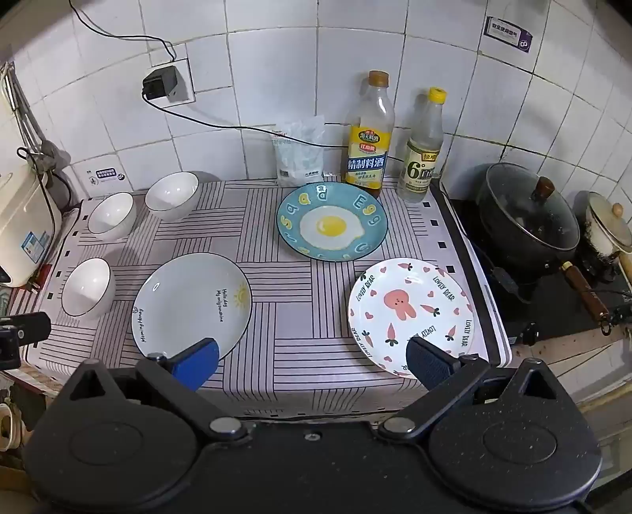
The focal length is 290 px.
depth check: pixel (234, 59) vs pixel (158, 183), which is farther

pixel (158, 183)

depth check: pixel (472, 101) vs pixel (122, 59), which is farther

pixel (472, 101)

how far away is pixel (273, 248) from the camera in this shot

50.2 centimetres

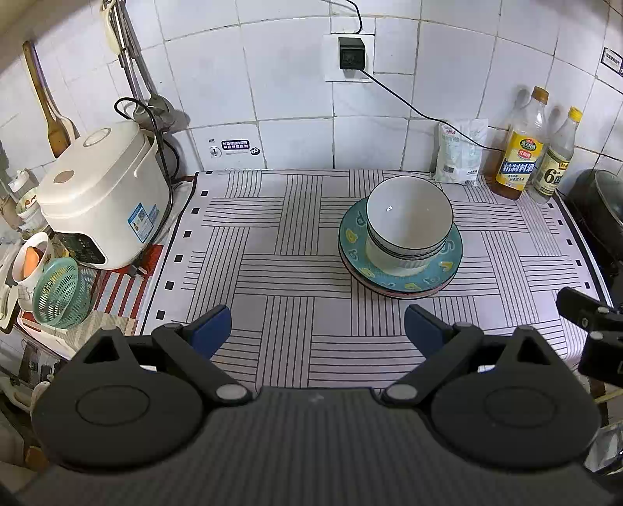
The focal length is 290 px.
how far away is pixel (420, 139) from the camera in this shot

53.0 centimetres

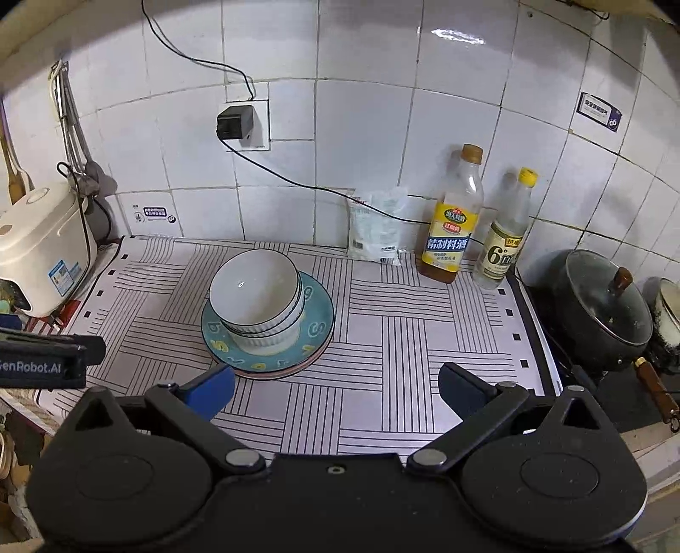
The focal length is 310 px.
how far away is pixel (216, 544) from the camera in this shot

3.3 centimetres

